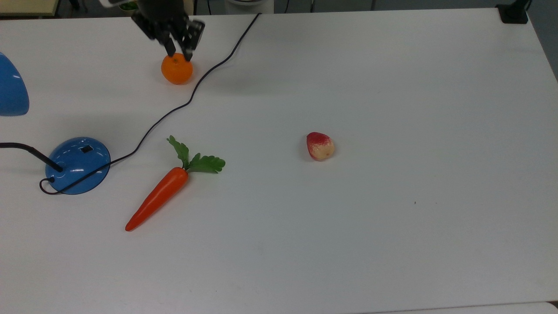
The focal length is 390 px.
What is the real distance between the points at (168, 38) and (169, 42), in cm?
1.0
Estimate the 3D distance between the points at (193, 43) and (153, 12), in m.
0.099
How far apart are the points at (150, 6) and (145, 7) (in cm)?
1.0
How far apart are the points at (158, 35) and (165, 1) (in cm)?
10.7
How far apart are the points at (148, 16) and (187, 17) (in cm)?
6.9
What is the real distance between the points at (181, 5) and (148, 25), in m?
0.103
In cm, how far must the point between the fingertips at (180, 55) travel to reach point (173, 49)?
1.8
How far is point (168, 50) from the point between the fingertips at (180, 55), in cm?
2.7
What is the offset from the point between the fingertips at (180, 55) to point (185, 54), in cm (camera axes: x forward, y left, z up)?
-2.5, -1.7, -0.4
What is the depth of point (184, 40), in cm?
73.7
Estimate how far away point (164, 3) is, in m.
0.621
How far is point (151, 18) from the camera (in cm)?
64.2
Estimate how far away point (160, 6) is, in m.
0.621
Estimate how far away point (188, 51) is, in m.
0.749
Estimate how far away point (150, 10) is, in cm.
62.7
